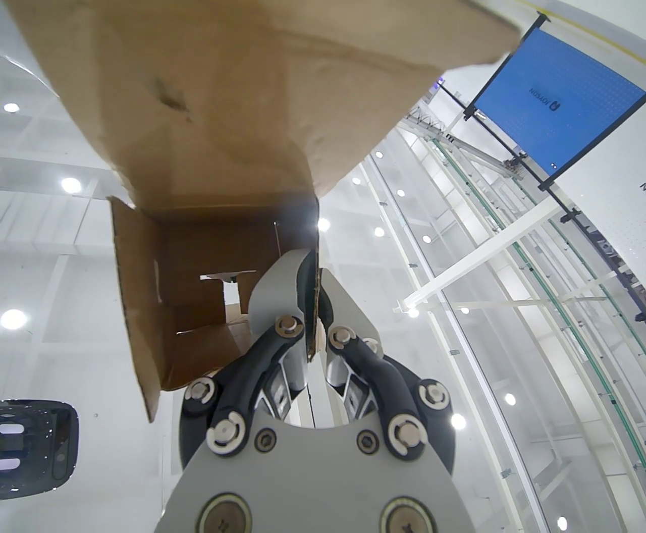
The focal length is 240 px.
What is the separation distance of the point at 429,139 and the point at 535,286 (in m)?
4.80

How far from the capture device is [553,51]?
6.656ft

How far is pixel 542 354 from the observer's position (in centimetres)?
426.2

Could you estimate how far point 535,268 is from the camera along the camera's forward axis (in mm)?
4751

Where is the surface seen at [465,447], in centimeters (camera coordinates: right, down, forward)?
(243.3, 281.5, 369.2)

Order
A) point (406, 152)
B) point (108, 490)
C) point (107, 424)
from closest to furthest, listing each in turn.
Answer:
point (108, 490) → point (107, 424) → point (406, 152)

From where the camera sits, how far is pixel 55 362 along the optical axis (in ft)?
14.14

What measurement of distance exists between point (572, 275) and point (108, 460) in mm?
9448

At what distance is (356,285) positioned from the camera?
15.554 ft

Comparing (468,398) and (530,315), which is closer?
(468,398)

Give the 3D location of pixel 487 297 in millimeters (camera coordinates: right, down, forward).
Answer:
(3531, 486, 4827)

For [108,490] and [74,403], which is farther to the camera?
[74,403]

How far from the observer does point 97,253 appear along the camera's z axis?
534.1cm

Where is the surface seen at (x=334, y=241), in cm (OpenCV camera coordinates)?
(42.4, -68.4, 516.4)

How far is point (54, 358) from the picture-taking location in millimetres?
4343

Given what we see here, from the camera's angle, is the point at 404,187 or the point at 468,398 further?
the point at 404,187

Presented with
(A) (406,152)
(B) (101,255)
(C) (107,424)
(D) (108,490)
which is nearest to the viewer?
(D) (108,490)

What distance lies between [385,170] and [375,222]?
1.91 metres

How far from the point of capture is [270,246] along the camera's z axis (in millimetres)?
174

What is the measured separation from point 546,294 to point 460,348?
2392mm

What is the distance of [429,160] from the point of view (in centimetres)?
651.7

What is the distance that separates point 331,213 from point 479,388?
434.4 cm

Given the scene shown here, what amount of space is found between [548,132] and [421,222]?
3362mm
